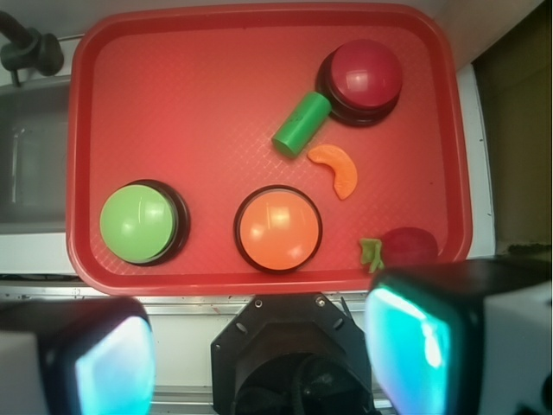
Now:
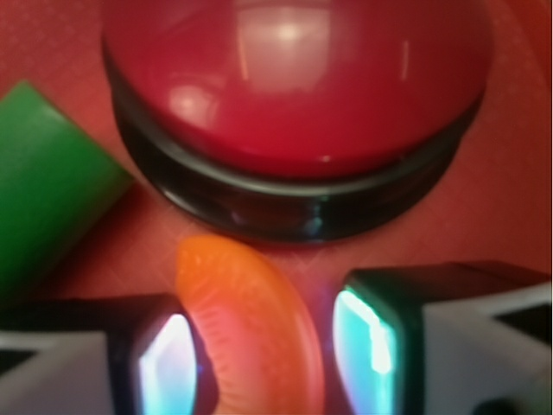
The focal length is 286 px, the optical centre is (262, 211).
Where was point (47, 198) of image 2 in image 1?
[322, 115]
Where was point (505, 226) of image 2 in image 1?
[414, 120]
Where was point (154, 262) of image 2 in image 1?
[331, 131]
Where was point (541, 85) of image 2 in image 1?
[432, 78]
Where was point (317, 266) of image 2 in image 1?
[366, 131]
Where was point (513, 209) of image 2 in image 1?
[416, 116]
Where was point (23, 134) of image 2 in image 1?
[320, 103]
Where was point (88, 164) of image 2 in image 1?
[328, 109]
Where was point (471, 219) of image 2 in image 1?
[404, 119]
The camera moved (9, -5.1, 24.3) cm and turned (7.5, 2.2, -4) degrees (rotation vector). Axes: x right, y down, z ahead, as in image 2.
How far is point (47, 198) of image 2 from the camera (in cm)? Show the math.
Match in image 1: (322, 115)
Lens distortion: too large to triangulate
Depth by eye: about 4.7 cm
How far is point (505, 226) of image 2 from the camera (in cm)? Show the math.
Match in image 1: (414, 120)
Lens distortion: too large to triangulate
Depth by eye: about 7.4 cm
